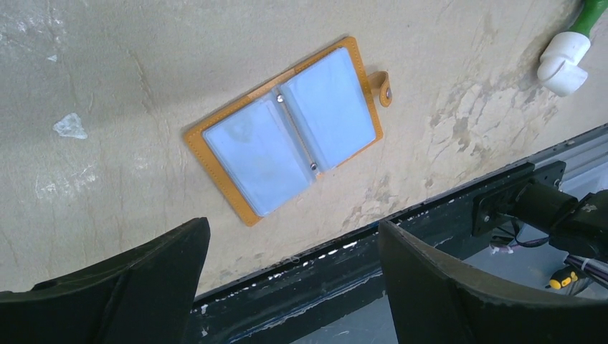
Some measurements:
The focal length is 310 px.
The surface at column 335, row 82 appears at a camera distance of 0.256 m.
Straight-line distance, the surface at column 520, row 116 to the surface at column 384, row 190: 0.230 m.
The z-distance from the camera to the surface at column 461, row 313 is 0.069 m.
The front-to-back separation from the surface at column 123, row 115 back to the surface at column 520, row 116 is 0.203 m.
The range from the camera to the surface at column 414, row 155 is 0.348 m.
Looking through the camera, the surface at column 199, row 29 is about 0.207 m away.
The camera is separated from the surface at column 384, row 190 by 0.349 m.
